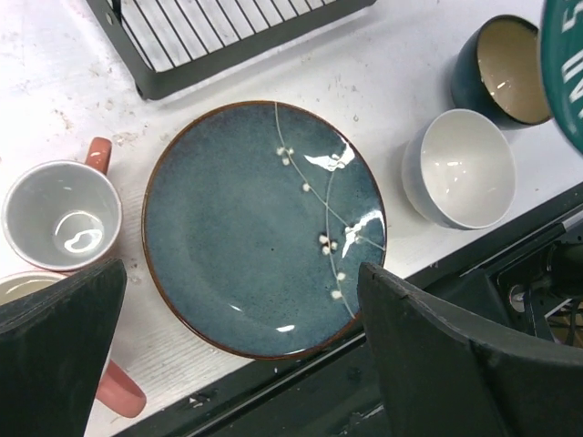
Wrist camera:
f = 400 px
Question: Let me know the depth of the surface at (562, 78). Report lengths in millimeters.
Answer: Around 178 millimetres.

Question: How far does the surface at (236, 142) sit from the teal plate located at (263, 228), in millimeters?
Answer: Around 77 millimetres.

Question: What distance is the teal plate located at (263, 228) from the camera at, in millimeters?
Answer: Around 338 millimetres.

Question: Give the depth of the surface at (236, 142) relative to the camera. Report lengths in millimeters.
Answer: Around 331 millimetres.

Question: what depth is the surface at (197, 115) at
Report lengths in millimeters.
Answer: Around 363 millimetres.

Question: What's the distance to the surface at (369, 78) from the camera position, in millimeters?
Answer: Around 446 millimetres.

